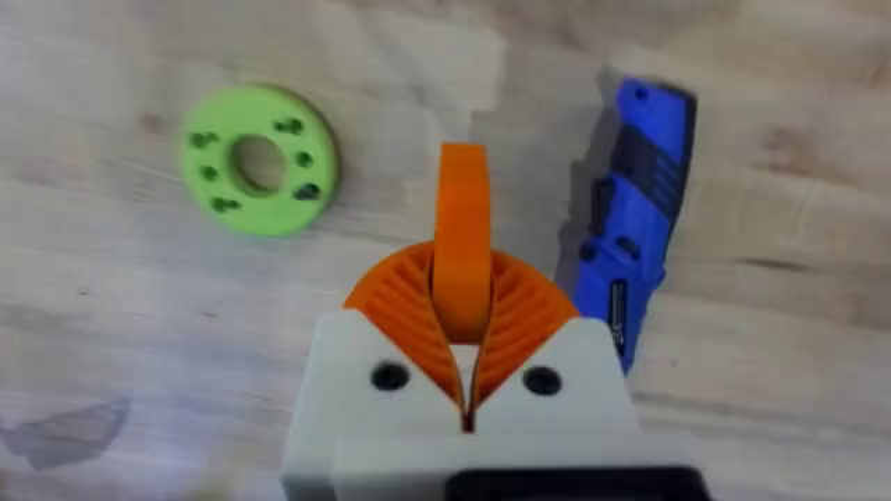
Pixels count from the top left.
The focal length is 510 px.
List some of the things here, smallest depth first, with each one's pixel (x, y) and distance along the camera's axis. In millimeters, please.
1. green plastic ring: [224, 117]; 292 mm
2. blue utility knife: [636, 206]; 296 mm

